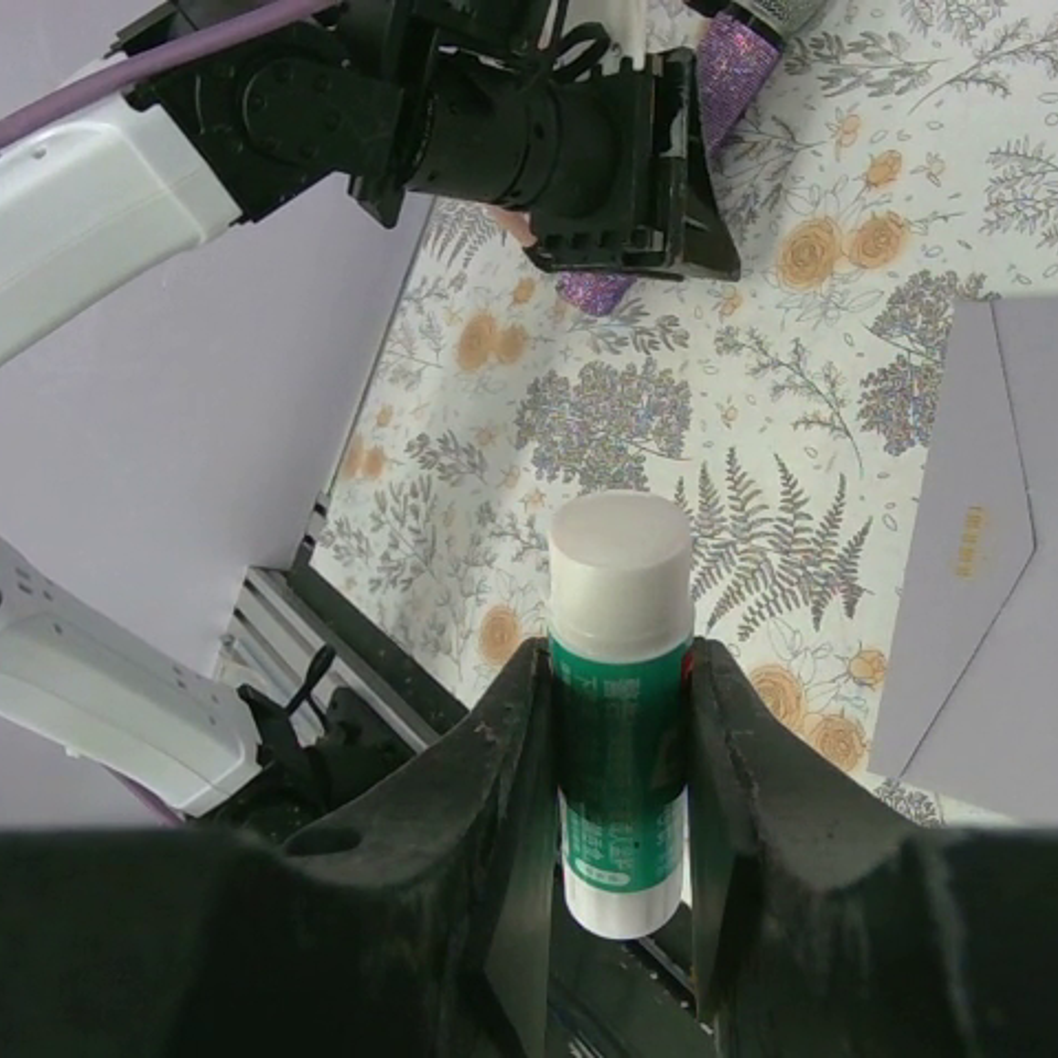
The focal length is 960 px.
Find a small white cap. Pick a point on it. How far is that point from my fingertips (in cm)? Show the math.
Where the fingertips would meet: pixel (623, 657), depth ~ 14.9 cm
Small white cap: pixel (622, 530), depth ~ 11.8 cm
Ahead = object depth - fingertip depth = 11.8 - 14.9 = -3.1 cm
Right of the fingertips ~ 0.0 cm
Down from the fingertips ~ -1.9 cm
Straight-line distance = sqrt(ahead**2 + right**2 + down**2) = sqrt((-3.1)**2 + 0.0**2 + (-1.9)**2) = 3.6 cm
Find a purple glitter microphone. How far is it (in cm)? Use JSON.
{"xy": [739, 49], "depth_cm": 51.8}
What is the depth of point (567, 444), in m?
0.610
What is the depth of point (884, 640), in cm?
44.0
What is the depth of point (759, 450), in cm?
50.7
